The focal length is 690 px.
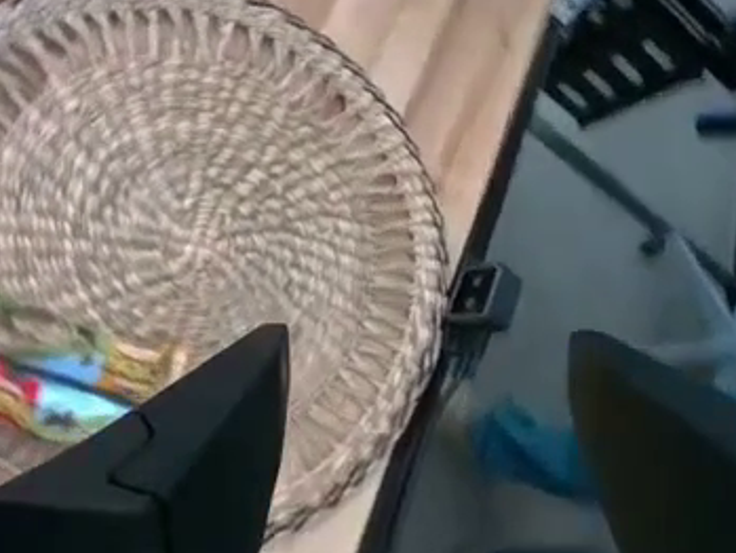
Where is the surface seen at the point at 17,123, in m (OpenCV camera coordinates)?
(-0.202, -0.089, 0.392)

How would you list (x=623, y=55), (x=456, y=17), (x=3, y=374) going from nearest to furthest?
(x=3, y=374) < (x=456, y=17) < (x=623, y=55)

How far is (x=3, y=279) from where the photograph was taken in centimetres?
37.7

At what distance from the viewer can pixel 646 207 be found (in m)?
1.725

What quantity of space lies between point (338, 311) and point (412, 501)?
15.0 centimetres

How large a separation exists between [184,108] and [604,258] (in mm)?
1340

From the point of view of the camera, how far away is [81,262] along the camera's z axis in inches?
15.74

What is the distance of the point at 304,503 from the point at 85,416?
152mm

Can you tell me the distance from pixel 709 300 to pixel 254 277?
1.529 metres

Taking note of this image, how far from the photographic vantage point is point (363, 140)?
0.520 m

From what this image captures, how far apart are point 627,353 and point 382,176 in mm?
441

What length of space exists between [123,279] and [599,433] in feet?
1.195

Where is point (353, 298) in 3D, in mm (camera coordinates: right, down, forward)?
(-10, 15, 492)

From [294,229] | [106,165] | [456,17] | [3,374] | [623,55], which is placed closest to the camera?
[3,374]

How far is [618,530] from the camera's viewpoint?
0.295 ft

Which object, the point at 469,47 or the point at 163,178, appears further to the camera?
the point at 469,47

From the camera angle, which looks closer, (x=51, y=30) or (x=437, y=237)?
(x=51, y=30)

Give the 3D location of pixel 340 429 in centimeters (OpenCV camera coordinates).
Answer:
(-1.8, 10.3, 47.1)

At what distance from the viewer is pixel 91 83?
0.419 meters

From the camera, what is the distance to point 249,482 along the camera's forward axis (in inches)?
3.29

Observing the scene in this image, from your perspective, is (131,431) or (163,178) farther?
(163,178)

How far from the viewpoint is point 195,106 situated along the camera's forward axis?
1.485 ft

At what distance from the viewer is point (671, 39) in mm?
740
